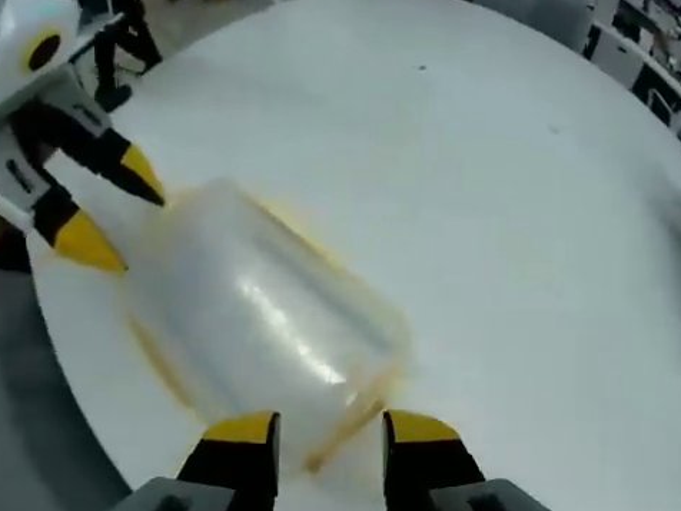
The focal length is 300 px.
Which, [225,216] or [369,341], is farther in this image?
[225,216]

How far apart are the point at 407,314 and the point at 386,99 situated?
0.263 metres

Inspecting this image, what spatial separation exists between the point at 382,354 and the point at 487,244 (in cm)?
13.1

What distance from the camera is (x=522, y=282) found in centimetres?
22.3

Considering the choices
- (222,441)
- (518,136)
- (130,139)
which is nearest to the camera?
(222,441)

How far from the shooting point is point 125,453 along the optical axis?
0.163 meters

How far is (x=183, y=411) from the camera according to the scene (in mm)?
185

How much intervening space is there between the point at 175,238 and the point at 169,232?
12 millimetres

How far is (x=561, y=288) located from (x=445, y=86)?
29.7 centimetres

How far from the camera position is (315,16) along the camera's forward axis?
0.510 metres

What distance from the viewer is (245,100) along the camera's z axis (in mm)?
349

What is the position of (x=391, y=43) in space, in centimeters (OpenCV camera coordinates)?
(9.0, -36.2, 42.1)

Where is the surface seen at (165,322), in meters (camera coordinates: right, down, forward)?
(-0.145, 0.055, 0.217)

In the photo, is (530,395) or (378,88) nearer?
(530,395)

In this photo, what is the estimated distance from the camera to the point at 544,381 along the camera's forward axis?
184mm

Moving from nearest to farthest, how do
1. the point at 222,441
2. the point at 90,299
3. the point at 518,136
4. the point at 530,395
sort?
the point at 222,441
the point at 530,395
the point at 90,299
the point at 518,136

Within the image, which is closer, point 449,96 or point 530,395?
point 530,395

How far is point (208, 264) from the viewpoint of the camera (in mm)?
240

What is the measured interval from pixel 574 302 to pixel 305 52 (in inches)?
19.57

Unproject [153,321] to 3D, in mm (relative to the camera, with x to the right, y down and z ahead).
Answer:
(-158, 55, 218)

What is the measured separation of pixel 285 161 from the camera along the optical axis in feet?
0.950

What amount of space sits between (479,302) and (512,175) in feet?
0.506

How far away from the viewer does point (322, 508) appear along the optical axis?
0.153 meters
